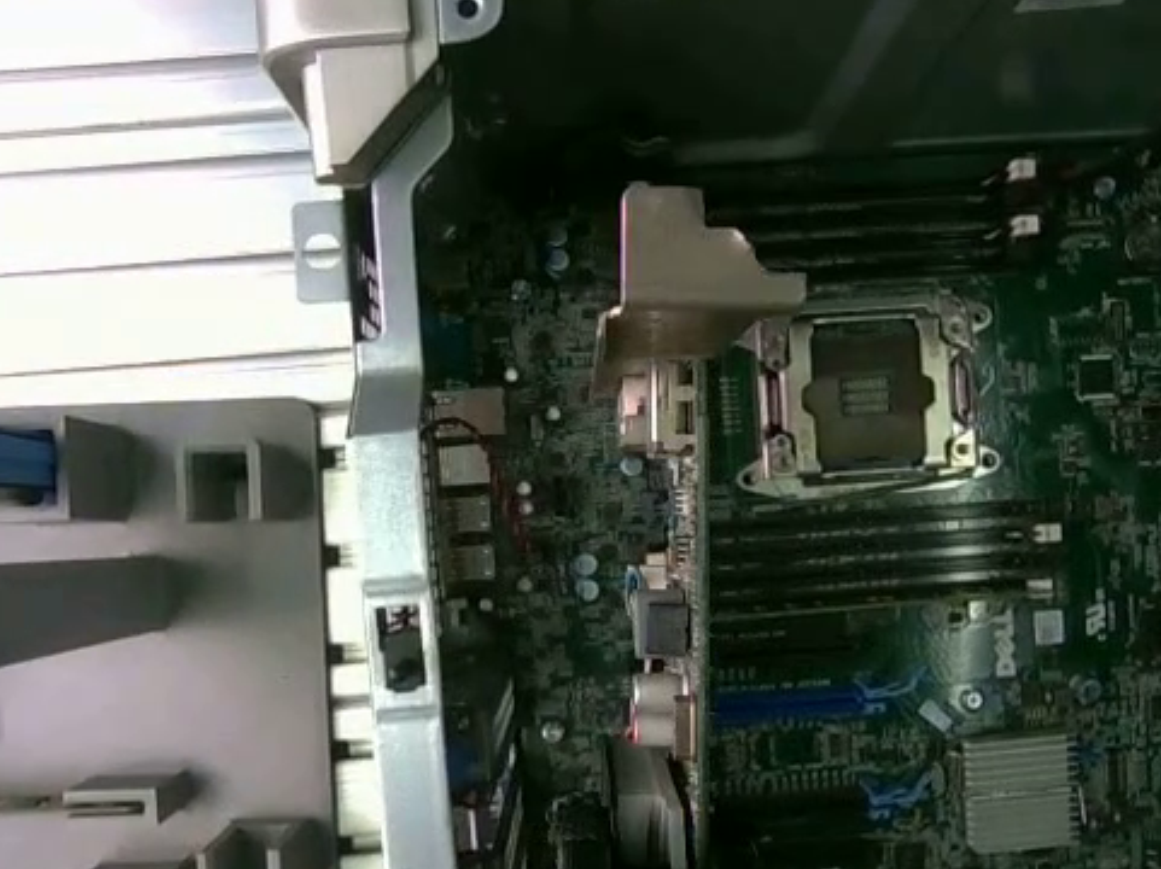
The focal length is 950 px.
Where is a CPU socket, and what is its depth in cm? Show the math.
Pixel: (870, 375)
Edge pixels: (758, 401), (972, 386)
Apparent size = sqrt((972 - 758)**2 + (401 - 386)**2) = 215 px
Physical size ~ 8.2 cm
Distance = focal length * physical size / apparent size = 950 * 8.2 / 215 = 36.2 cm
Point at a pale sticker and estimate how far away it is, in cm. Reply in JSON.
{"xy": [1046, 621], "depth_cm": 36.8}
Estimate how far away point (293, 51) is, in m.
0.214
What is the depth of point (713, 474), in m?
0.363
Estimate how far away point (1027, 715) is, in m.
0.370
